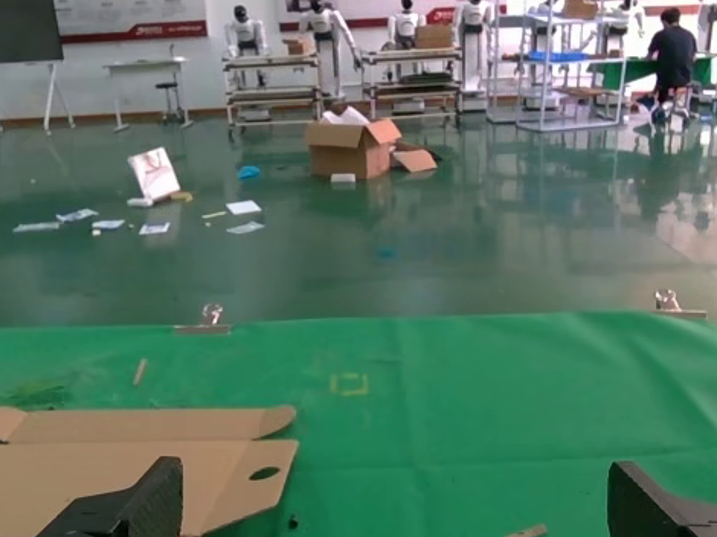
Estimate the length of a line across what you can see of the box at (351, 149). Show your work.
Physical size ≈ 59.8 cm
Edges: (311, 151), (390, 148)
Apparent size = √((390 − 311)² + (151 − 148)²) = 79 px
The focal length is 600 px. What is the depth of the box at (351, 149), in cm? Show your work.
Depth = focal length × physical size / apparent size = 600 × 59.8 / 79 = 454.2 cm
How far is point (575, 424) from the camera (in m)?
0.549
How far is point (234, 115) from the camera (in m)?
7.018
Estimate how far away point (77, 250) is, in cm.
350.7
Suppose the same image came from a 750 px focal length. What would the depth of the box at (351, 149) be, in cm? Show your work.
Depth = focal length × physical size / apparent size = 750 × 59.8 / 79 = 567.7 cm
